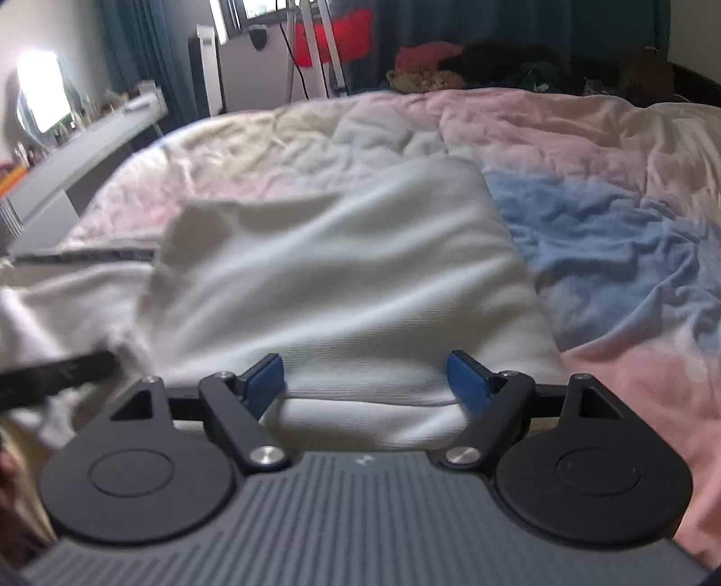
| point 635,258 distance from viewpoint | 22.7 cm |
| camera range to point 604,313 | 19.5 cm |
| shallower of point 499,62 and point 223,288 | Point 223,288 |
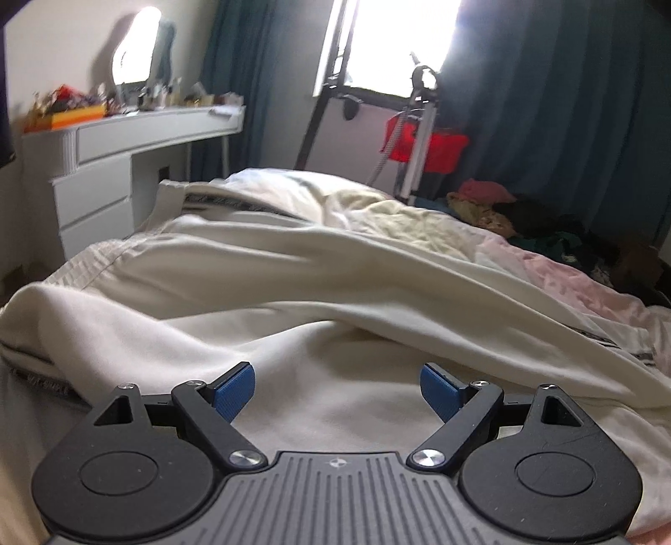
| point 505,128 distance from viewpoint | 122.0 cm |
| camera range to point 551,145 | 114.6 cm |
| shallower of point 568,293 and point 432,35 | Point 568,293 |
